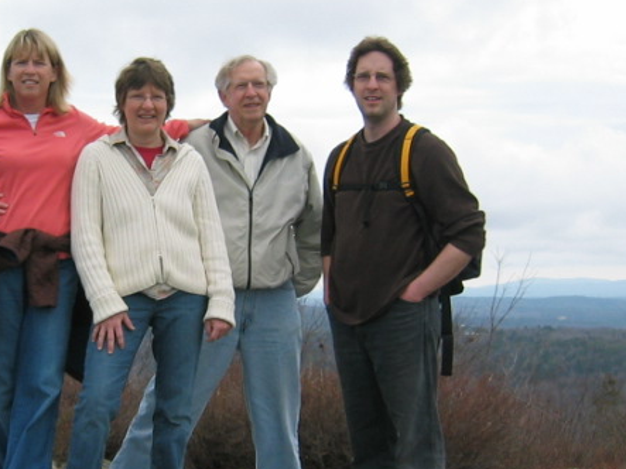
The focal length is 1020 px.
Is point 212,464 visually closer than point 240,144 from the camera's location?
No

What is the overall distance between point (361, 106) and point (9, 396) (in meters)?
1.91

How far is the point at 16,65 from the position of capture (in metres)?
4.01

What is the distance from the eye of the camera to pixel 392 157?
14.5 feet

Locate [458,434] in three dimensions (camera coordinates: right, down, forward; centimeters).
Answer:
(142, 197, 1021)

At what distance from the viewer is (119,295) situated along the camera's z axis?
4.00 m

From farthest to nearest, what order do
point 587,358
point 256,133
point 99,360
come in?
point 587,358 → point 256,133 → point 99,360

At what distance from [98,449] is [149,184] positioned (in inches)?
43.7

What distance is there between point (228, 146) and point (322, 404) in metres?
5.47

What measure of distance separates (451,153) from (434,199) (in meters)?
0.23

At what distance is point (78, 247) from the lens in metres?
3.98

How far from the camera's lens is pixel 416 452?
4310 millimetres

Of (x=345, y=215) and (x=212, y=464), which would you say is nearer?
(x=345, y=215)

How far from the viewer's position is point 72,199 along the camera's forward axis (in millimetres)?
4044

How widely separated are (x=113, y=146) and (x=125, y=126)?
0.10 meters

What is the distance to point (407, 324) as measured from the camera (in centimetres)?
430

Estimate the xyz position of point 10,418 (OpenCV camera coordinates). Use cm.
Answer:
(-122, 74, 396)

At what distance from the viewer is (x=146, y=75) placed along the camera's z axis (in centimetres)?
414

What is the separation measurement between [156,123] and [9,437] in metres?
1.40

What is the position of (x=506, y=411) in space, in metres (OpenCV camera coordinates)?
(2.00, 1.86, 10.93)

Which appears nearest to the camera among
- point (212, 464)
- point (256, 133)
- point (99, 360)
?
point (99, 360)

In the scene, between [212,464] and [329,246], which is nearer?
[329,246]

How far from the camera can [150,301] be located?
4.13 m
